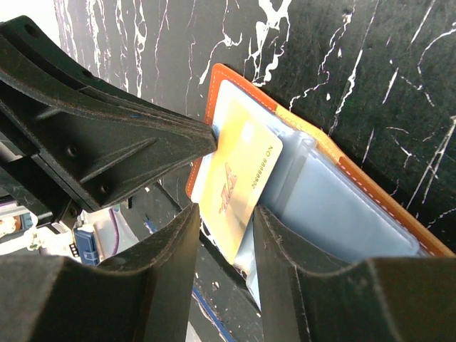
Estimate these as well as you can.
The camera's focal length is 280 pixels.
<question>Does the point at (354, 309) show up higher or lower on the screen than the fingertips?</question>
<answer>Lower.</answer>
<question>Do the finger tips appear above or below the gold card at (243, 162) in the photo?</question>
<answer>Below.</answer>
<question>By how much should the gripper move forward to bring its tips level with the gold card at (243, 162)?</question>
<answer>Approx. 0.02 meters.</answer>
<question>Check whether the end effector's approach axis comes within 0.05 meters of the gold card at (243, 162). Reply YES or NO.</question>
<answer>YES</answer>
